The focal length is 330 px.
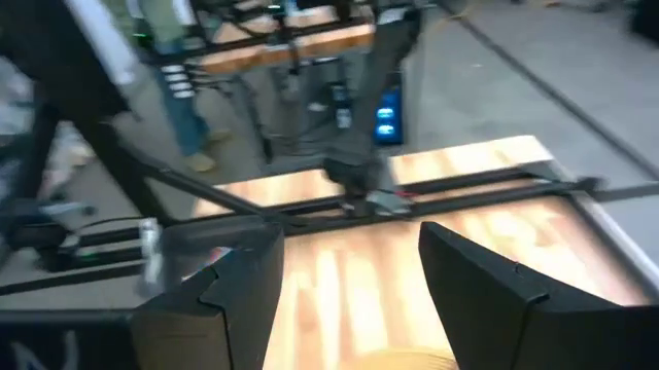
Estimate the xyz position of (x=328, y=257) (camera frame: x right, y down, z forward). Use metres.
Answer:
(0.003, 0.133, 0.592)

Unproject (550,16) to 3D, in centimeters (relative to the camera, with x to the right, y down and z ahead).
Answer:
(219.9, -162.8, 327.2)

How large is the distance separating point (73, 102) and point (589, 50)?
3444 mm

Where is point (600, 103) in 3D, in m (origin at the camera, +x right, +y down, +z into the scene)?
(1.767, -0.508, 2.144)

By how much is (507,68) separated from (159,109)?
3.061 metres

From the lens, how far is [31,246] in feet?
1.993

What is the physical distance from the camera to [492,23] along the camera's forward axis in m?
3.400

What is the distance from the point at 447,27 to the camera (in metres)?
3.509

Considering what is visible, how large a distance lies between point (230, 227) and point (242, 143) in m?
1.914

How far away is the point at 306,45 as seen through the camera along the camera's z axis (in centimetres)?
139.8

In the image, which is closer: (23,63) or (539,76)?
(23,63)

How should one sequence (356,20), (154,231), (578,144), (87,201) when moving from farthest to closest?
1. (87,201)
2. (578,144)
3. (356,20)
4. (154,231)

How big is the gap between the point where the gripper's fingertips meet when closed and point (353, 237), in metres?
0.515

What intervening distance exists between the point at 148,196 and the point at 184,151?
176.0cm

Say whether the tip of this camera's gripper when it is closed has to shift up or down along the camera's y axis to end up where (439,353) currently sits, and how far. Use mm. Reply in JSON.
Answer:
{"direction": "down", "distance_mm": 211}

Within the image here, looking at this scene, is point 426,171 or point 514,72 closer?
point 426,171

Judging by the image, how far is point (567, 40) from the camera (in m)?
2.850

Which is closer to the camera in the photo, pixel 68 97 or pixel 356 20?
pixel 68 97

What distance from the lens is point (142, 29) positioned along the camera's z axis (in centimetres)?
144.7

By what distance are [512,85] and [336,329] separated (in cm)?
258.0

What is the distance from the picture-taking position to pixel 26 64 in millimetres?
401

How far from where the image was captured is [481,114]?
226.5cm

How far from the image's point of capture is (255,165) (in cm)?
219.2

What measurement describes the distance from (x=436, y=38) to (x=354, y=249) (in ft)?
10.880

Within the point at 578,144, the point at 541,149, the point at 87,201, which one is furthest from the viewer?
the point at 87,201

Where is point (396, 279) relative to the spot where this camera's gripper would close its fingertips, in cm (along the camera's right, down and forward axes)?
(10.1, 13.8, 43.0)

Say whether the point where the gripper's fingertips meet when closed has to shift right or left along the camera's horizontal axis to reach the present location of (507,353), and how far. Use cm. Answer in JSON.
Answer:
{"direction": "right", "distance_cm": 2.4}
